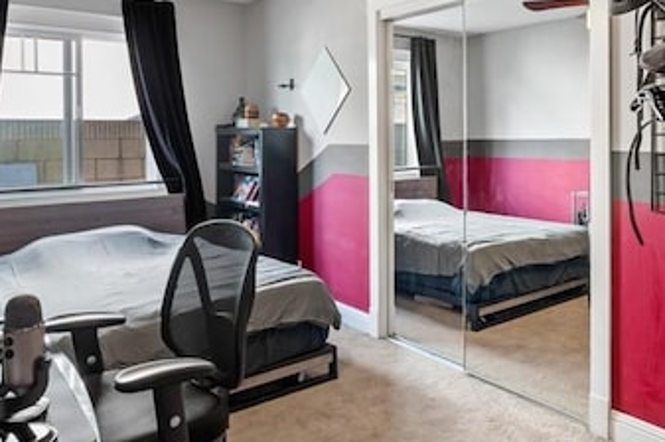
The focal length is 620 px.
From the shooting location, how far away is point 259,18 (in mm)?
5286

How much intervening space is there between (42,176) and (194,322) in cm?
310

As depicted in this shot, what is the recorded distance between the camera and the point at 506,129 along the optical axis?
361cm

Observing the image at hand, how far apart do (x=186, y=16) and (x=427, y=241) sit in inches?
108

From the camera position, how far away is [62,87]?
486 centimetres

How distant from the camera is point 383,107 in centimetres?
400

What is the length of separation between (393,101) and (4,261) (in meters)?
2.62

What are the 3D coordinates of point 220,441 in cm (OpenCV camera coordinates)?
(-33, 66, 199)

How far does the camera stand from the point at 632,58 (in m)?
2.47

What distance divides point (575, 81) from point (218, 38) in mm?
3265

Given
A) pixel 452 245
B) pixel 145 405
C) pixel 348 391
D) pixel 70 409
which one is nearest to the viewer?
pixel 70 409

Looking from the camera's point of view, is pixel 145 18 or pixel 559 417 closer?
pixel 559 417

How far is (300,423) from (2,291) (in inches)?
70.9

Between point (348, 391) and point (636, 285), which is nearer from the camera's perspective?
point (636, 285)

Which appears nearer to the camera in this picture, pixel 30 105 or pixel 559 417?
pixel 559 417

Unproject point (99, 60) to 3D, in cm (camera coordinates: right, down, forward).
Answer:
(-176, -125, 497)

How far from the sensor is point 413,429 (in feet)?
9.55

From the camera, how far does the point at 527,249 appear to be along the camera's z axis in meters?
3.57

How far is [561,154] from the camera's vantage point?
3.15 m

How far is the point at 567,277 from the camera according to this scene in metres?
3.19

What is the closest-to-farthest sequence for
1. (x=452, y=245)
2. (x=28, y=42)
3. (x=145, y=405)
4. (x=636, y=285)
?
(x=145, y=405) → (x=636, y=285) → (x=452, y=245) → (x=28, y=42)

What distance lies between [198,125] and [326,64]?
4.48ft

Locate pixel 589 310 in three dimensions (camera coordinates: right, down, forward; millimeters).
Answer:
(1210, 421, 2837)
